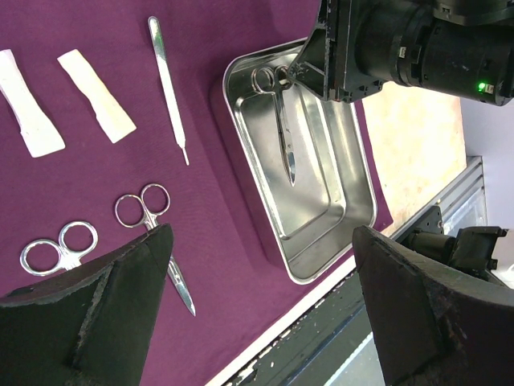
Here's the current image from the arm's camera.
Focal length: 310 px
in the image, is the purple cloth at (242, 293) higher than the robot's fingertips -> No.
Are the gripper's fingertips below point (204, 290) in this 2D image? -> No.
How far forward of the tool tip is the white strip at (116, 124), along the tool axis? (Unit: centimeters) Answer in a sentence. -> The remaining forward travel before the fingers are even with the white strip at (116, 124) is 12.5 centimeters.
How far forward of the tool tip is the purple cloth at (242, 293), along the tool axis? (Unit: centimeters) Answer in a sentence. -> The remaining forward travel before the fingers are even with the purple cloth at (242, 293) is 5.7 centimeters.
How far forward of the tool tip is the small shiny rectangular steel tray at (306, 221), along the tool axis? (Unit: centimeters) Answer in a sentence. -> The remaining forward travel before the fingers are even with the small shiny rectangular steel tray at (306, 221) is 14.6 centimeters.
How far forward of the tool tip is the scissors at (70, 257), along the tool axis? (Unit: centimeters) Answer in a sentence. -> The remaining forward travel before the fingers are even with the scissors at (70, 257) is 3.7 centimeters.
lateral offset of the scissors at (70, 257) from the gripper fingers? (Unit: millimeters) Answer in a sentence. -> The side-to-side move that centers the gripper on the scissors at (70, 257) is 152 millimeters left.
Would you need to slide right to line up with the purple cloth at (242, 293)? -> No
